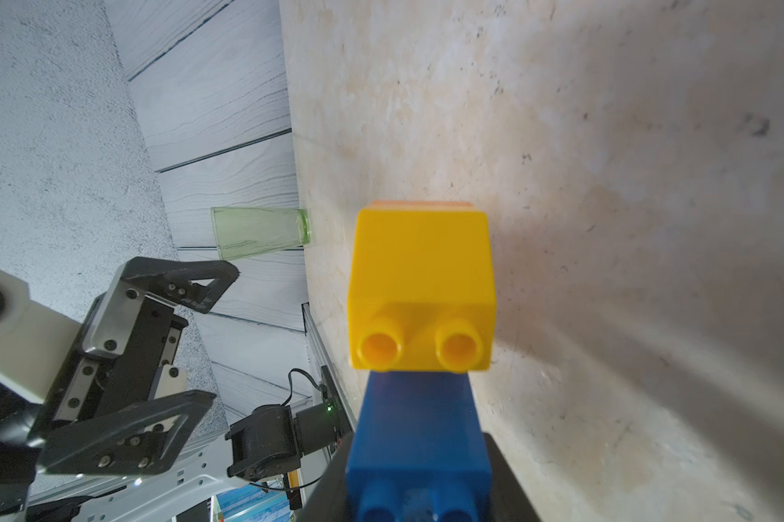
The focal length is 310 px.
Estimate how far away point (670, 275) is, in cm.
7.9
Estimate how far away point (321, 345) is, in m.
0.59
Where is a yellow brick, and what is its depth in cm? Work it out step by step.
Position in the image: (421, 296)
Opposite edges: (350, 284), (494, 288)
Apparent size = sqrt((494 - 350)^2 + (288 - 284)^2) = 144 px
True size: about 3.7 cm
Depth = focal length * true size / apparent size = 310 * 3.7 / 144 = 8.0 cm
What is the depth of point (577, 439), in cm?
11.2
